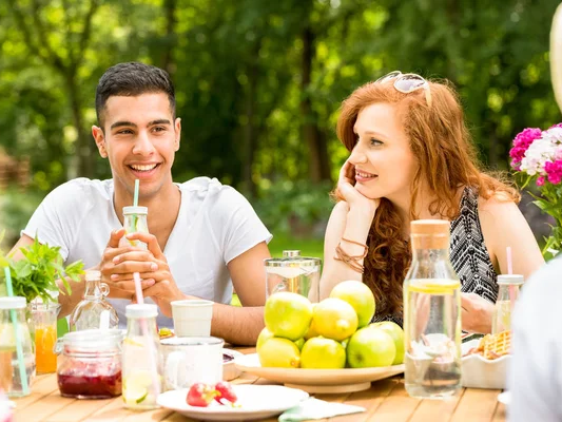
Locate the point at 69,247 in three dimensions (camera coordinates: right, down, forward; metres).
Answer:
(-0.81, 0.14, 3.41)

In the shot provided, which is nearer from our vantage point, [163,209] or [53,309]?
[53,309]

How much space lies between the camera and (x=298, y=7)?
15.0 m

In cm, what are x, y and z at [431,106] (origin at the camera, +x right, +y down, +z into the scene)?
(53, -37, 315)

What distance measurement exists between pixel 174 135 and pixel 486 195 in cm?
121

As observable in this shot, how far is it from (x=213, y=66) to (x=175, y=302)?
15.1 meters

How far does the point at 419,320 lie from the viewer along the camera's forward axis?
2047 mm

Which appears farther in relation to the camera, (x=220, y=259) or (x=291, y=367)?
(x=220, y=259)

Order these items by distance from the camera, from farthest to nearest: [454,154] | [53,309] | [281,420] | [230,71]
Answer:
[230,71]
[454,154]
[53,309]
[281,420]

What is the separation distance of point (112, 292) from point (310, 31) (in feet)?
44.7

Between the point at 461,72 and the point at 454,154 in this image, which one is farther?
the point at 461,72

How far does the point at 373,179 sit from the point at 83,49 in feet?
46.9

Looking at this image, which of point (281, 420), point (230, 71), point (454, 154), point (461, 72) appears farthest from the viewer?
point (230, 71)

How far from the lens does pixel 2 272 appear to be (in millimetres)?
2280

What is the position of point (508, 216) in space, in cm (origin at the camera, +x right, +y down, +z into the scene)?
(78, 2, 305)

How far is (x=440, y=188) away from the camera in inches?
124

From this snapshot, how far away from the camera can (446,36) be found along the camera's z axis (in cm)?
1202

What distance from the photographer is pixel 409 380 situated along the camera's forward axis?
2.07m

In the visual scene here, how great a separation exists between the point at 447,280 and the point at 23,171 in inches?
643

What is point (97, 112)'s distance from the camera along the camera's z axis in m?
3.43

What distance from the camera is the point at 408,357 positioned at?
2.07m

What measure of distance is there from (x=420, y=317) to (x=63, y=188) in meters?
1.87

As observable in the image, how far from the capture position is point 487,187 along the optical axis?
3.14 m
